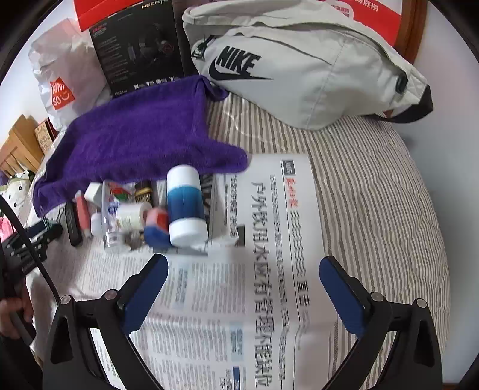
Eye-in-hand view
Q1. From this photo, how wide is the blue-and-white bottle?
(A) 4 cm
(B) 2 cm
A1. (A) 4 cm

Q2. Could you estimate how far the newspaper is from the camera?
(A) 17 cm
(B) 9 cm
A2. (A) 17 cm

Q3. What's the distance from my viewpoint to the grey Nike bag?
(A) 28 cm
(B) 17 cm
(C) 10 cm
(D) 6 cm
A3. (B) 17 cm

